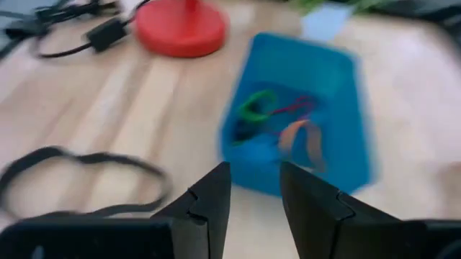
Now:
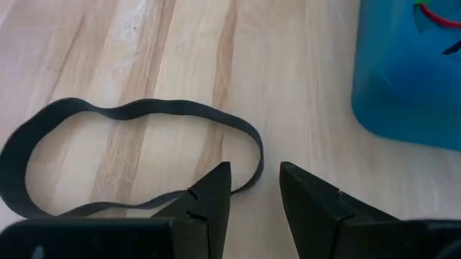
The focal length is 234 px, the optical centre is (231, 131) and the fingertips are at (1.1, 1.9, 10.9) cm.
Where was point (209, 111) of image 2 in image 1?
[144, 163]
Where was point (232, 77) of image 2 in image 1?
[162, 145]
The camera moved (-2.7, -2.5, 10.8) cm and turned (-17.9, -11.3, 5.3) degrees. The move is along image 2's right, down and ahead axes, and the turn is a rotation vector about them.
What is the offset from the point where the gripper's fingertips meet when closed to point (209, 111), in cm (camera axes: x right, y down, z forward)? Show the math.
Same point in image 1: (144, 163)
Lens distortion: small, but there's too little parallax to triangulate reliably
Depth ~ 13.2 cm
Right of the camera = (x - centre x) * depth / focal length = (209 - 231) * 13.2 / 234 = -1.2 cm
Down from the camera = (y - centre y) * depth / focal length = (111 - 131) * 13.2 / 234 = -1.1 cm
From the fingertips = (right, down, depth) - fingertips = (-1.2, -1.1, 13.2) - (1.1, 1.9, 10.9) = (-2.3, -3.0, 2.3) cm
If I closed now, would that point be between the fingertips? no
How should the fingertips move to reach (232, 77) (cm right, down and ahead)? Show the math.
Same point in image 1: (162, 145)
Lens distortion: small
With the camera's turn undone = (162, 145) rotated by (17.9, 11.3, -5.3) degrees = (207, 76)
Disparity in x = 207 - 232 = -25 px
Pixels from centre = 207 - 231 = -24 px
Depth = (focal length * move right - pixels from centre * move ahead) / disparity = (234 * (-2.7) - (-24) * 10.8) / (-25) = (-631.8 - (-259.2)) / (-25) = -372.6 / (-25) = 14.9 cm
Right of the camera = (x - centre x) * depth / focal length = (232 - 231) * 14.9 / 234 = 0.1 cm
Down from the camera = (y - centre y) * depth / focal length = (77 - 131) * 14.9 / 234 = -3.4 cm
From the fingertips = (right, down, depth) - fingertips = (0.1, -3.4, 14.9) - (1.1, 1.9, 10.9) = (-1.0, -5.3, 4.0) cm
If I closed now, would that point be between the fingertips? no
